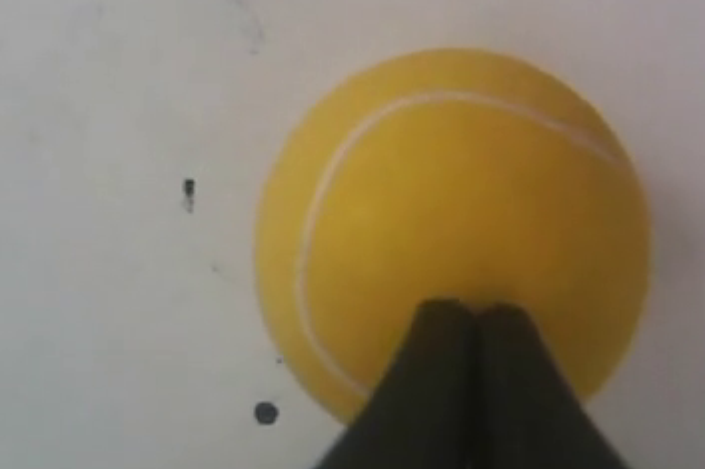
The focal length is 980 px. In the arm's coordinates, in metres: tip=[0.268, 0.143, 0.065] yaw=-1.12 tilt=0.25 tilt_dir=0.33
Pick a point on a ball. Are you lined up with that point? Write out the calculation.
Ball: pixel (446, 204)
Going straight down, the gripper lands at: (453, 262)
Gap right in the image ≈ -0.002 m
Gap up in the image ≈ 0.020 m
Image right, in the arm's axes = (cos(yaw), sin(yaw)) = (cos(-1.12), sin(-1.12)) = (0.436, -0.900)
Image up, in the arm's axes = (-sin(yaw), cos(yaw)) = (0.900, 0.436)
Move = gap right × image right + gap up × image up = -0.002 × (0.436, -0.900) + 0.020 × (0.900, 0.436) = (0.017, 0.011) m
Goal = tip + move = (0.268, 0.143) + (0.017, 0.011) = (0.285, 0.154) m
Distance to move = √(0.017² + 0.011²) = 0.02025 m
Lined up (within 0.02 m)? 0.02025 ≥ 0.02, so no
